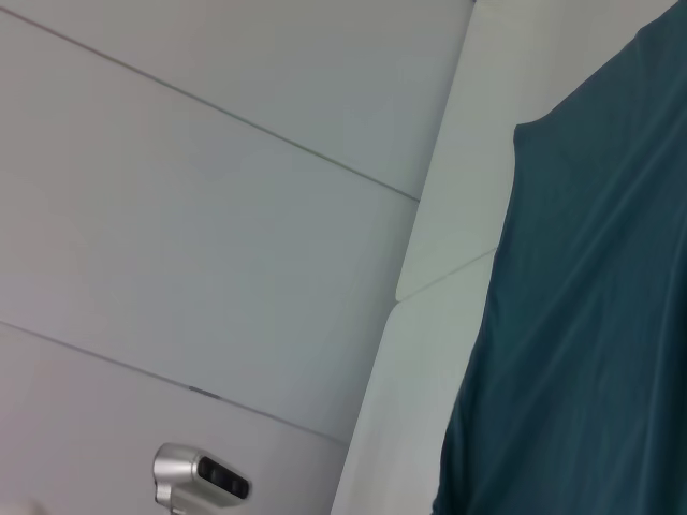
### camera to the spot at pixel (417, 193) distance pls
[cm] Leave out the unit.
104.7

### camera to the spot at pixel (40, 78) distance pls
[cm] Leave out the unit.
92.4

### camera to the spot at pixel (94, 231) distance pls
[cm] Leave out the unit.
90.9

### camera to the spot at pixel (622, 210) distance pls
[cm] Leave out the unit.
49.8

